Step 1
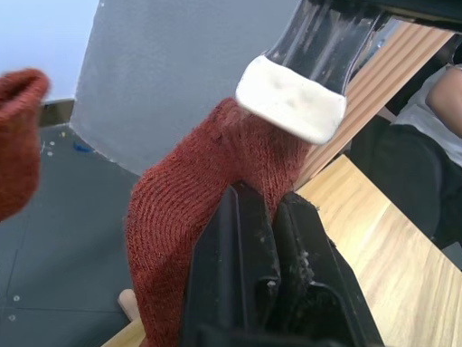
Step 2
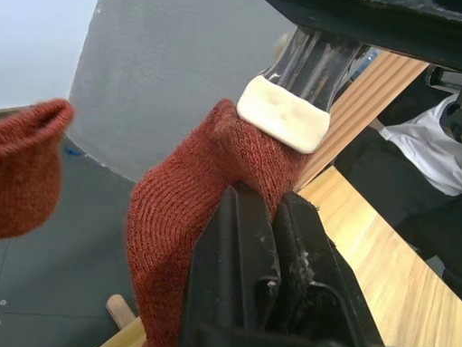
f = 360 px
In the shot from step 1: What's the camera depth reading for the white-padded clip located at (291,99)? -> In camera coordinates, the white-padded clip located at (291,99) has a depth of 3.1 inches.
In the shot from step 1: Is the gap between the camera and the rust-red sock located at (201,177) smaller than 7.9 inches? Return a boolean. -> true
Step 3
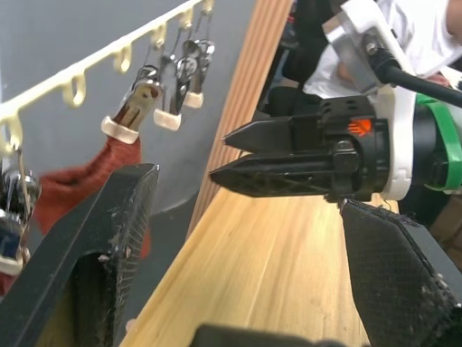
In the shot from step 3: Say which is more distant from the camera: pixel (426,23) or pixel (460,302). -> Looking at pixel (426,23) and pixel (460,302), the one further back is pixel (426,23).
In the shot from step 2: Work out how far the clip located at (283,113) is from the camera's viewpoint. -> The clip located at (283,113) has a depth from the camera of 3.4 inches.
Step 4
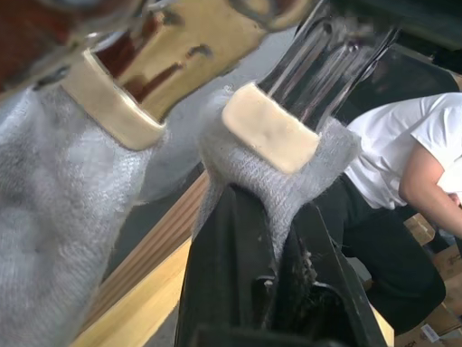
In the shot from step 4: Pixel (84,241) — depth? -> From where the picture was taken, pixel (84,241) is about 3.9 inches away.
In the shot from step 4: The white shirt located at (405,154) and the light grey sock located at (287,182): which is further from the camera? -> When the white shirt located at (405,154) and the light grey sock located at (287,182) are compared by camera distance, the farther is the white shirt.
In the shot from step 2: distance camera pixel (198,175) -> The scene depth at pixel (198,175) is 4.1 inches.
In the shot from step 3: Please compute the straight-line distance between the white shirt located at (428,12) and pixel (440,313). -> From the white shirt located at (428,12) to pixel (440,313) it is 45.4 inches.
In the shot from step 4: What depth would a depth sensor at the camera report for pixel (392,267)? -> Looking through the camera, pixel (392,267) is about 35.8 inches away.
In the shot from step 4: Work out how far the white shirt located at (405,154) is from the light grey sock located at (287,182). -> Straight-line distance, the white shirt located at (405,154) to the light grey sock located at (287,182): 37.2 inches.
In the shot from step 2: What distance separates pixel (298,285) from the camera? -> Looking through the camera, pixel (298,285) is about 2.5 inches away.
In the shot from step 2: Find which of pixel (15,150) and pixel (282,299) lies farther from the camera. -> Of the pair pixel (15,150) and pixel (282,299), the one farther out is pixel (15,150).
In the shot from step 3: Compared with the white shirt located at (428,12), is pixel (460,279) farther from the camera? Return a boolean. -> false
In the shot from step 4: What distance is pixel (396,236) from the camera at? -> The camera sees pixel (396,236) at a depth of 36.9 inches.
